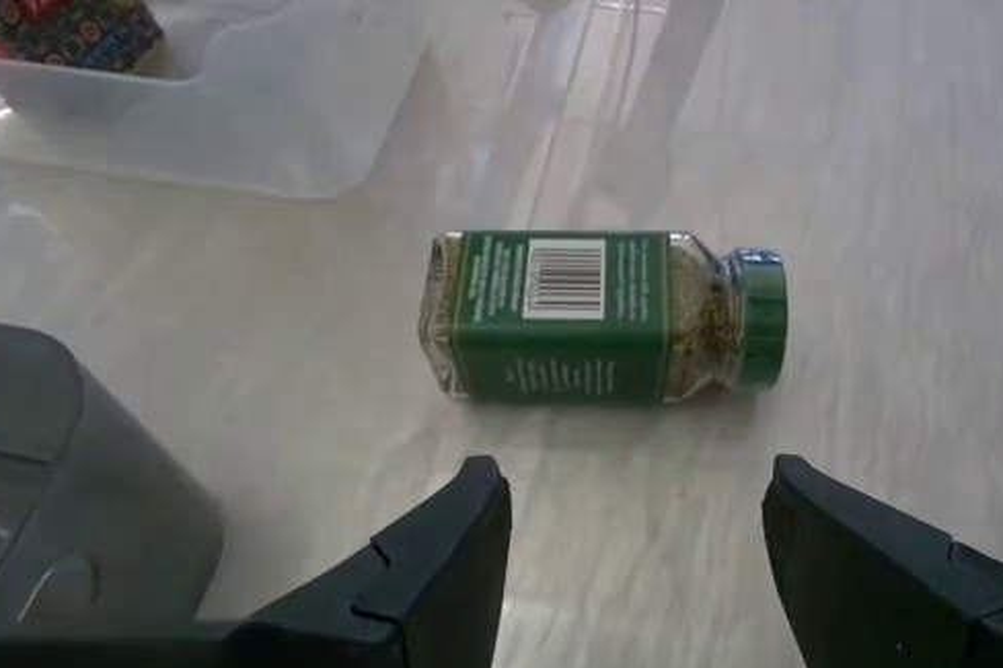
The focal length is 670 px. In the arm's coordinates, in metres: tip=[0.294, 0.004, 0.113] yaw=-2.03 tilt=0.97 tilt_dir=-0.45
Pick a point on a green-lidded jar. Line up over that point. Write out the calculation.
Green-lidded jar: pixel (599, 315)
Spot straight below the gripper: (611, 642)
Error right in the image ~ -0.003 m
Error up in the image ~ 0.078 m
Image right, in the arm's axes = (cos(yaw), sin(yaw)) = (cos(-2.03), sin(-2.03)) = (-0.443, -0.896)
Image up, in the arm's axes = (-sin(yaw), cos(yaw)) = (0.896, -0.443)
Move = error right * image right + error up * image up = -0.003 * (-0.443, -0.896) + 0.078 * (0.896, -0.443) = (0.071, -0.032) m
Goal = tip + move = (0.294, 0.004) + (0.071, -0.032) = (0.365, -0.028) m
Distance to move = sqrt(0.071**2 + (-0.032)**2) = 0.078 m
Lined up already (within 0.02 m)? 0.078 >= 0.02, so no
